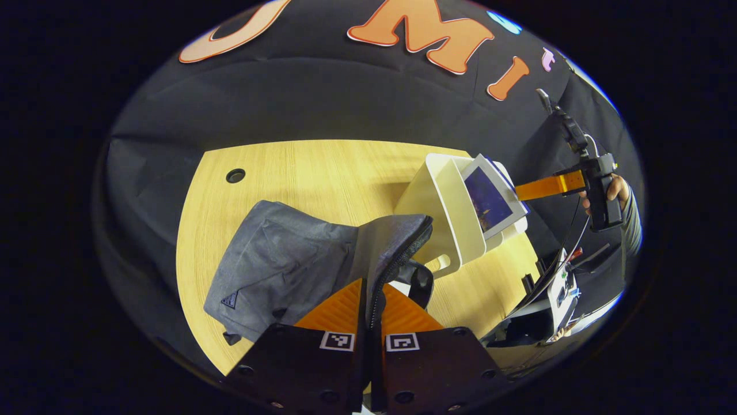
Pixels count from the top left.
Question: How far away from the viewer does the grey schoolbag @ column 299, row 262 sit?
Answer: 30.6 cm, roughly.

Question: Please report the distance between the lens and the wooden table @ column 322, row 167.
Answer: Estimated at 48.9 cm.

Question: How far from the camera would you say the surface at column 238, row 135 is?
Answer: 40.0 cm from the camera.

Question: Where along the depth axis is the surface at column 234, row 321, counting from the camera?
Answer: Depth: 20.2 cm.

Question: From this vantage point, how far off is the surface at column 220, row 248?
Answer: Maybe 29.3 cm.

Question: How far is the surface at column 375, row 97 beyond the surface at column 251, row 91 as seen from the camera?
Answer: 14.6 cm more distance.

